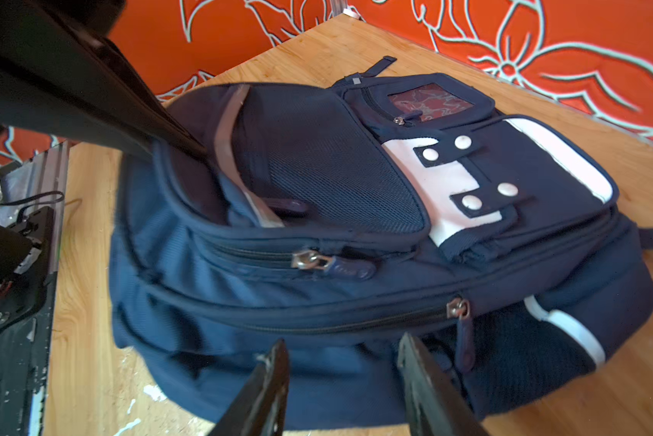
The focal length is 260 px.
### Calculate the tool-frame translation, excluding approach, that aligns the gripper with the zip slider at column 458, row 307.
The gripper should go 6.9 cm right and 3.5 cm down.

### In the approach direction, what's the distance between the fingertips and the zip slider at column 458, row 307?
4.9 cm forward.

